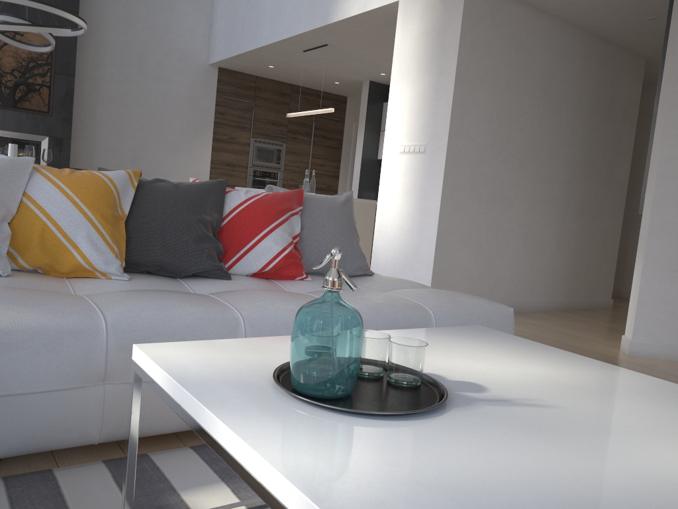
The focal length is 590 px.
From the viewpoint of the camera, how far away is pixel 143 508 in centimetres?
141

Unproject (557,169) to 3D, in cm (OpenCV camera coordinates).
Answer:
(192, -74, 516)

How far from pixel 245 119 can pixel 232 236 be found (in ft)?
21.2

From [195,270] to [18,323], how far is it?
2.80 feet

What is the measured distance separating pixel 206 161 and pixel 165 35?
1724 mm

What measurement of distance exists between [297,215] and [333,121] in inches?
276

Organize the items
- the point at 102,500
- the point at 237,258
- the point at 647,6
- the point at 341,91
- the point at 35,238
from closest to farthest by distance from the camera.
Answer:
the point at 102,500 < the point at 35,238 < the point at 237,258 < the point at 647,6 < the point at 341,91

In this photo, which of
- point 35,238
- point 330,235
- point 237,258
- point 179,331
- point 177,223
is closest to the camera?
point 179,331

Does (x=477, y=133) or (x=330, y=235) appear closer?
(x=330, y=235)

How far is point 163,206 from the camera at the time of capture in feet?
7.59

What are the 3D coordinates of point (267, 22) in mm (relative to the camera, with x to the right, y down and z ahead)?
(-819, -2662, 6753)

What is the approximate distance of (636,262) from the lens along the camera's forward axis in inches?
153

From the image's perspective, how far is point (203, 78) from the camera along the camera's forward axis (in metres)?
8.14

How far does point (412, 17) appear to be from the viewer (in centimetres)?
472

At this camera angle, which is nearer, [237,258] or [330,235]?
[237,258]

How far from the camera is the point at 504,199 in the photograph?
15.8 ft

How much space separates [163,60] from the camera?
7.80m

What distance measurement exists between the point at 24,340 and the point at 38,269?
654 millimetres

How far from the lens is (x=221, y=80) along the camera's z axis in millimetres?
8292

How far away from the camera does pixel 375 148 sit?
831 centimetres

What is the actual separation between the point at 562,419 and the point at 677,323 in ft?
10.6

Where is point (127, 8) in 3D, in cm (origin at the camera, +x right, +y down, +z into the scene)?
(-269, -313, 746)

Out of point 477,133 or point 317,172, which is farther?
point 317,172
